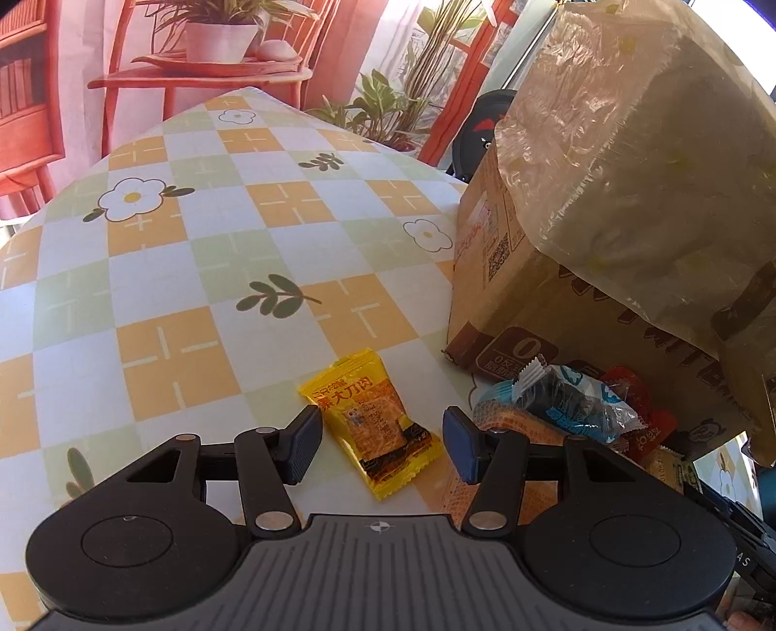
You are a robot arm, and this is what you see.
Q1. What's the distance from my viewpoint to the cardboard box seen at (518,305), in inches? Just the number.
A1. 6.7

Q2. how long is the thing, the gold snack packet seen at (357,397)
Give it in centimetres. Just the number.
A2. 6.8

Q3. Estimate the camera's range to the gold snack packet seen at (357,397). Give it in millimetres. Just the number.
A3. 169

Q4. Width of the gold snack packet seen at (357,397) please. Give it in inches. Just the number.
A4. 1.4

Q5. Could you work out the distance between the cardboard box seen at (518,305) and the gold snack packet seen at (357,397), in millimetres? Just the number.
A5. 90

